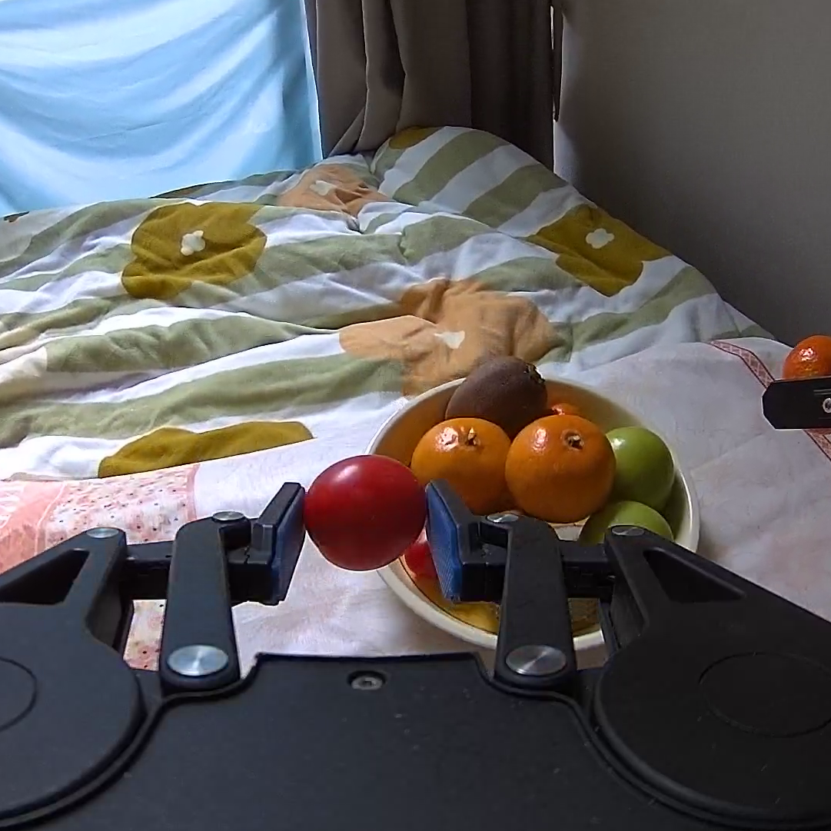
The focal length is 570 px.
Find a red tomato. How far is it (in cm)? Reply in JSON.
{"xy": [365, 506], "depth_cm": 13.6}
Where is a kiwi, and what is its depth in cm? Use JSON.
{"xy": [506, 392], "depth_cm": 34.3}
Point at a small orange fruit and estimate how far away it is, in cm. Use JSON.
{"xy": [561, 462], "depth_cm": 27.0}
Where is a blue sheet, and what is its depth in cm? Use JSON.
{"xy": [147, 80], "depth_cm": 125.4}
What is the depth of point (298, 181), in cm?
118.8
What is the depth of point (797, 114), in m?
0.69
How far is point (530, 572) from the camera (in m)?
0.09
